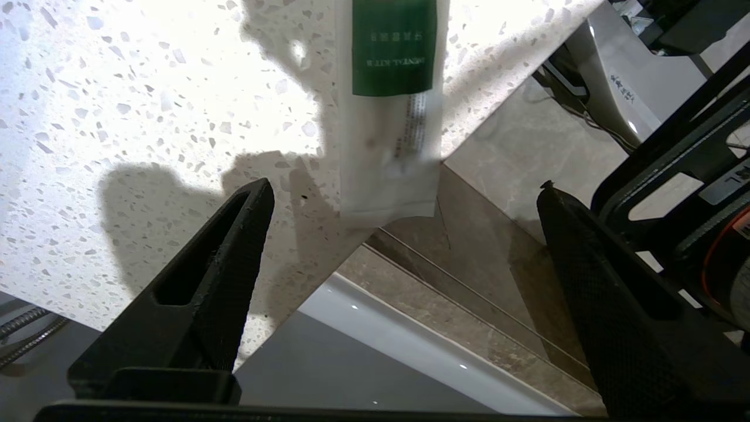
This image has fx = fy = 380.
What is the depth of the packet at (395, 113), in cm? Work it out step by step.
Physical size ≈ 3.7 cm
Endpoints: (341, 113), (442, 113)
Size in the image = 442 − 341 = 101 px
Distance = focal length × physical size ÷ size in the image = 380 × 3.7 ÷ 101 = 13.9 cm
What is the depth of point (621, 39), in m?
0.739
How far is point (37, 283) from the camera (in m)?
0.184
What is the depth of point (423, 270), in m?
0.561
